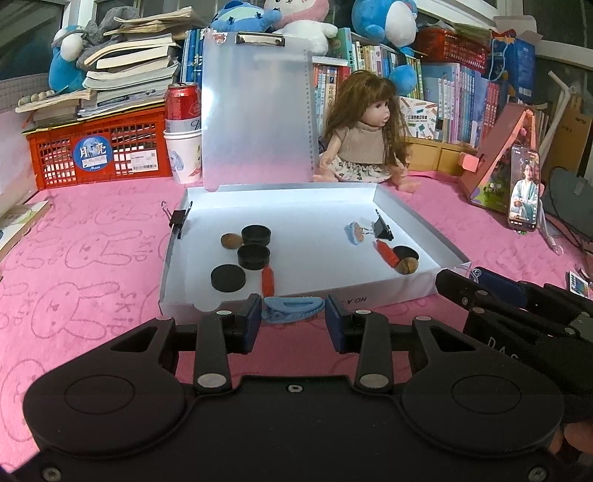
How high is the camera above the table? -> It's 17.8 centimeters up.
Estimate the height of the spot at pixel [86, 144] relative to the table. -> It's 8.1 centimeters up.
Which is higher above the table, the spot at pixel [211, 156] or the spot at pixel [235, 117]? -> It's the spot at pixel [235, 117].
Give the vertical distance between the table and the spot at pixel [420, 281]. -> It's 2.6 centimeters up.
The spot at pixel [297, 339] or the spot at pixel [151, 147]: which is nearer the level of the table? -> It's the spot at pixel [297, 339].
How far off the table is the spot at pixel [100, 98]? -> It's 17.5 centimeters up.
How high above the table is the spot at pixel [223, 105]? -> Its height is 13.4 centimeters.
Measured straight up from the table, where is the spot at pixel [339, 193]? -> It's 1.7 centimeters up.
